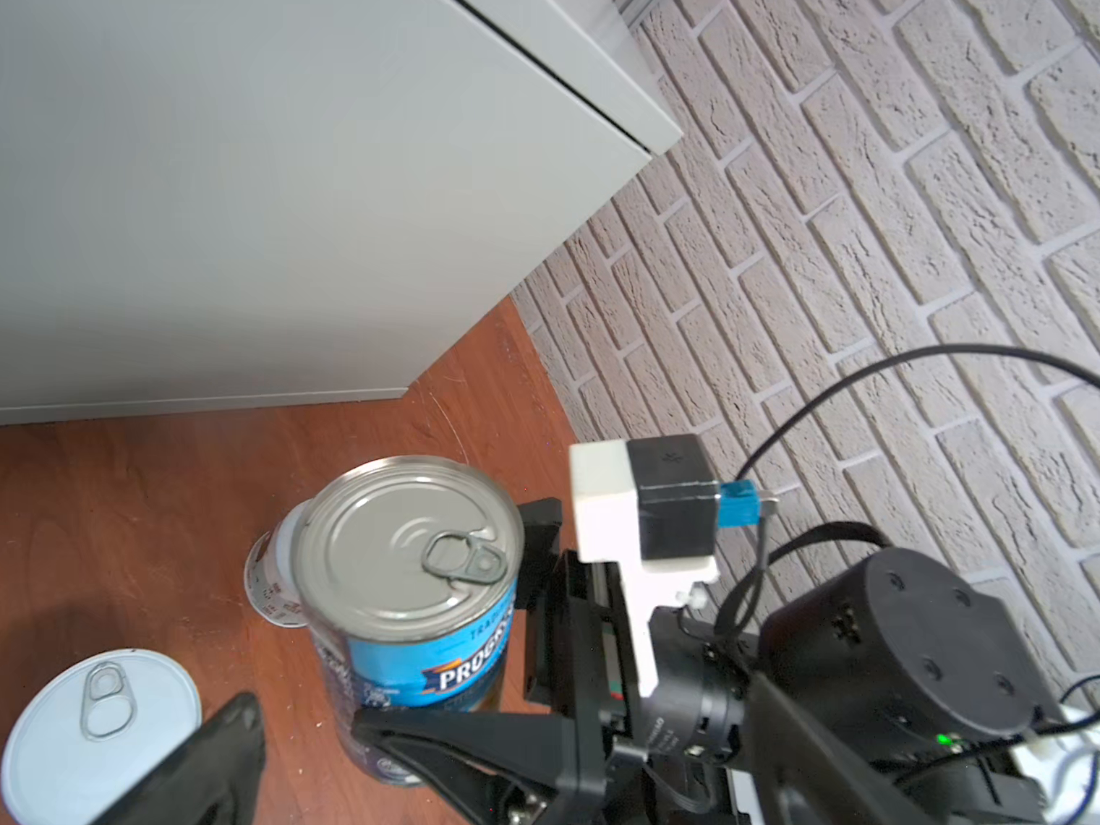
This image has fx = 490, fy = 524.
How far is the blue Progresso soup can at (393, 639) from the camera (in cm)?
19.5
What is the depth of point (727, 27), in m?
0.592
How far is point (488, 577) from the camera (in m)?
0.172
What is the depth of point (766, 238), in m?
0.604
